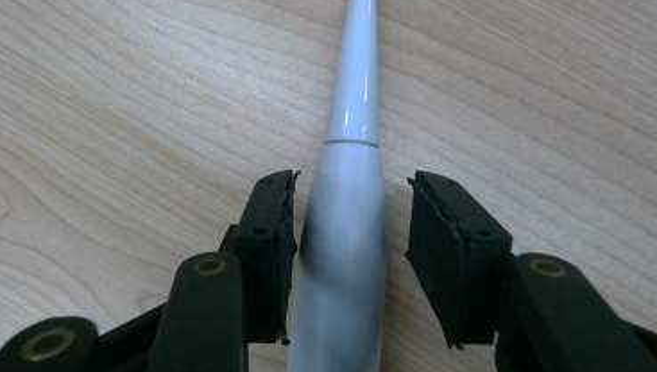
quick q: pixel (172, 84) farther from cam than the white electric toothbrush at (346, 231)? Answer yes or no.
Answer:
Yes
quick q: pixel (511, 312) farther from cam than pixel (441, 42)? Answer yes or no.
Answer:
No
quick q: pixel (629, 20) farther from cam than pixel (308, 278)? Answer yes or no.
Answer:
Yes
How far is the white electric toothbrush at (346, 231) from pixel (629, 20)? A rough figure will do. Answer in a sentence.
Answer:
Between the white electric toothbrush at (346, 231) and pixel (629, 20), the distance is 117 millimetres.
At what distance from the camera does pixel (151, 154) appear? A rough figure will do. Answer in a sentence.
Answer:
Along the camera's viewing axis, pixel (151, 154) is 125 millimetres out.
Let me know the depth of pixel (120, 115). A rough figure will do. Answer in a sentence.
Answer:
The camera sees pixel (120, 115) at a depth of 127 millimetres.
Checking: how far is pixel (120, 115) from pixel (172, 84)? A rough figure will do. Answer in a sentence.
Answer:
The 3D distance between pixel (120, 115) and pixel (172, 84) comes to 20 millimetres.
